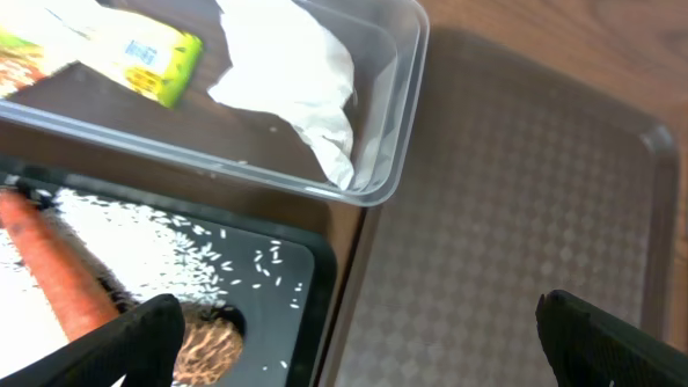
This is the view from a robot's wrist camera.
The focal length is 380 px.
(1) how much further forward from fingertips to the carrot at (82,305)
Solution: 3.7 inches
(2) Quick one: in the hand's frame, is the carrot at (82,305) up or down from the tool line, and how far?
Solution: 3.6 inches down
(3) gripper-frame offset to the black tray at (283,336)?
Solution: 2.2 inches left / 5.9 inches down / 4.8 inches forward
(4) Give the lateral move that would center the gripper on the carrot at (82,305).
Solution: 6.5 inches left
